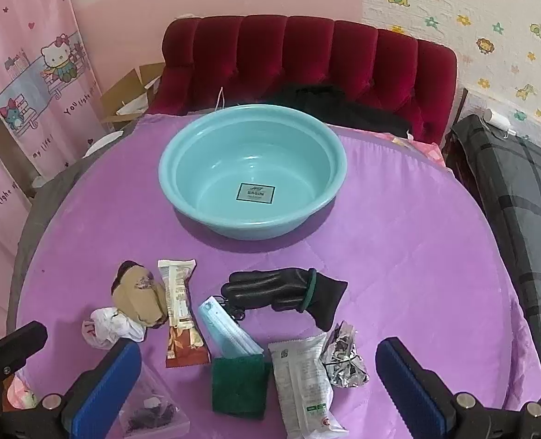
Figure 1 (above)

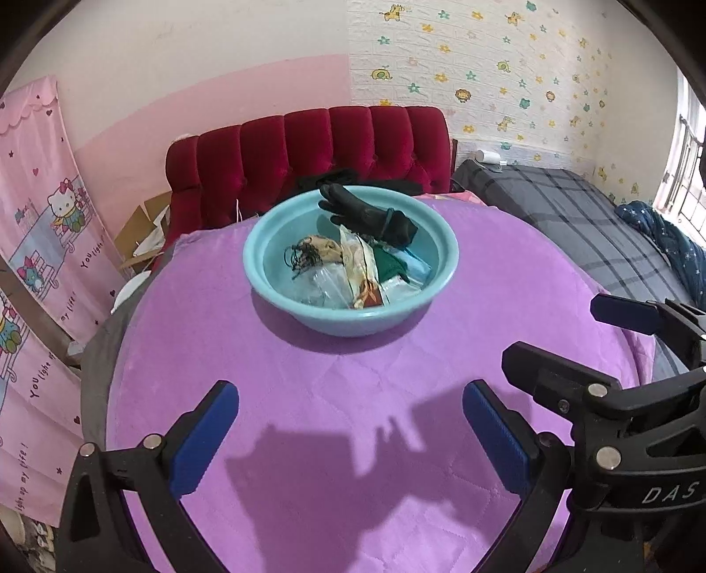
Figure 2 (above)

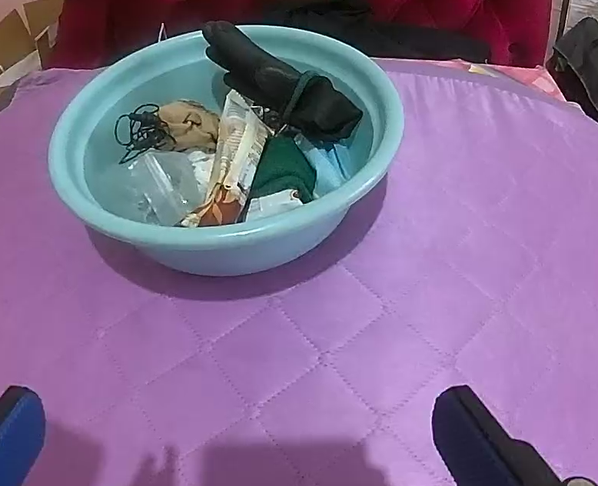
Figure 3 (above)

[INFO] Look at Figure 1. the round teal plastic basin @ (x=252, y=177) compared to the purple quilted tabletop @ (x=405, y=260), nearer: The purple quilted tabletop.
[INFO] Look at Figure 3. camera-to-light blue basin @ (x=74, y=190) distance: 287 mm.
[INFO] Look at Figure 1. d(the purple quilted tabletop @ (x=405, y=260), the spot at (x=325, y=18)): 1044 mm.
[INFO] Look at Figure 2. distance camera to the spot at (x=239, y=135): 868 mm.
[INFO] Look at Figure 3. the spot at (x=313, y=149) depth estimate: 369 mm.
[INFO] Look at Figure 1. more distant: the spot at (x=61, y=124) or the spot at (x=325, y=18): The spot at (x=61, y=124).
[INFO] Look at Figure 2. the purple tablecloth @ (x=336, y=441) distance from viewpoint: 259 mm.
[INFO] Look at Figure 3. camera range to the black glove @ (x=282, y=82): 361 mm.
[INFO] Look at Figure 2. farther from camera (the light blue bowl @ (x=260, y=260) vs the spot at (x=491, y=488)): The light blue bowl @ (x=260, y=260).
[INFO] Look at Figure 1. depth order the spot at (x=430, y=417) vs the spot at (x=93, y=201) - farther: The spot at (x=93, y=201).
